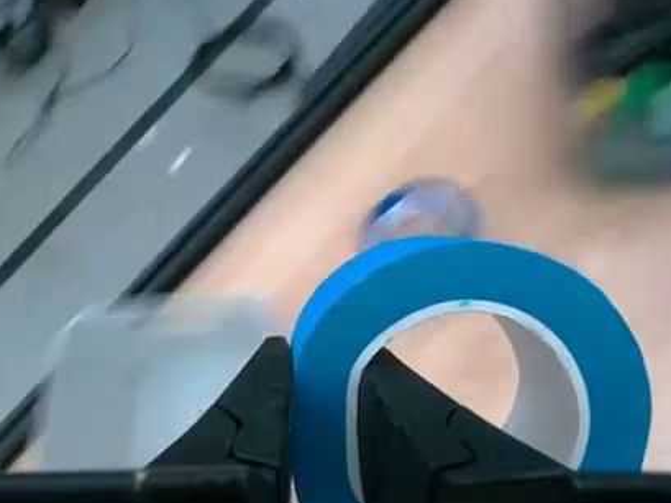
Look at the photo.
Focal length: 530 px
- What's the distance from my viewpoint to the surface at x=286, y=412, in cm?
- The depth is 7.4 centimetres.
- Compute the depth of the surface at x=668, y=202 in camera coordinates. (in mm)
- That's 330 millimetres.
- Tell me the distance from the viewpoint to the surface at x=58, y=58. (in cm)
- The depth is 157.0 centimetres.
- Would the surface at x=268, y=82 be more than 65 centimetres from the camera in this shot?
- yes
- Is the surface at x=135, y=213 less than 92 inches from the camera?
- yes
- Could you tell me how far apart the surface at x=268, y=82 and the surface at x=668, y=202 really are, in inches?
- I get 45.1 inches.
